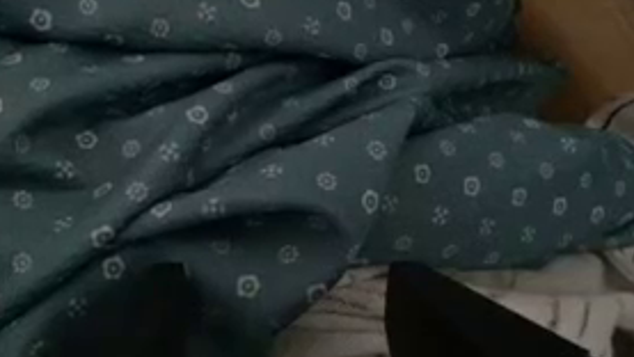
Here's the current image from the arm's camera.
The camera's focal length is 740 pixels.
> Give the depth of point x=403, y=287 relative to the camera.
10.1 cm
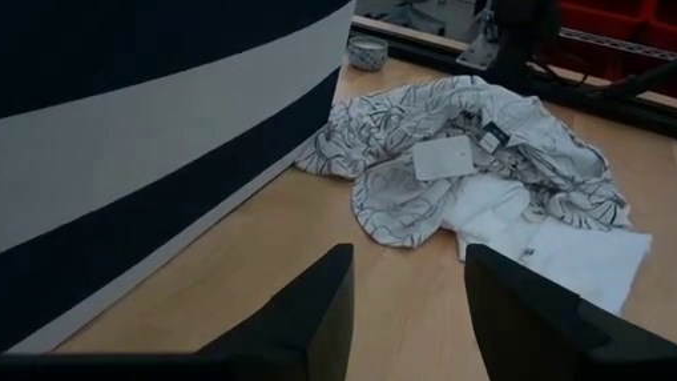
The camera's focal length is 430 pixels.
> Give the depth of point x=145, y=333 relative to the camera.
27.0 cm
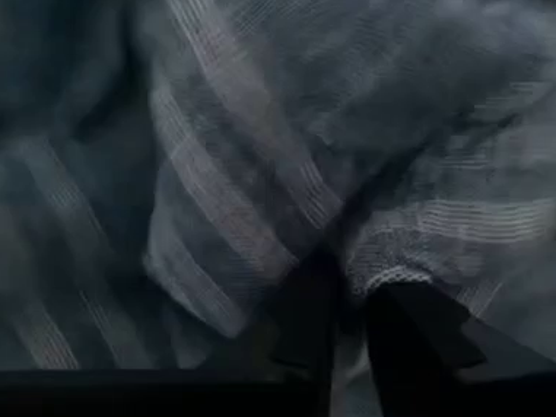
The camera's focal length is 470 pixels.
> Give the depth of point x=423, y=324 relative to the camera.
7.0 cm
